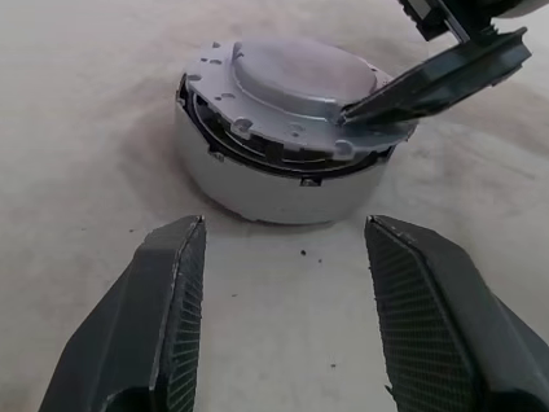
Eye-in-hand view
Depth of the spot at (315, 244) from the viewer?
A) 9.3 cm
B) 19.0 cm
B)
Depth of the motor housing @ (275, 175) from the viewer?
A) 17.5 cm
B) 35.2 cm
A)
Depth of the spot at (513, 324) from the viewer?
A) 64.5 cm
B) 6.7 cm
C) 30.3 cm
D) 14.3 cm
B)
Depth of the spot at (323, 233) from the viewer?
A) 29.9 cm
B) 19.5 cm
B)
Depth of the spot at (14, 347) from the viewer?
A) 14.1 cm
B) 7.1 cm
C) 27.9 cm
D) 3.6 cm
A)
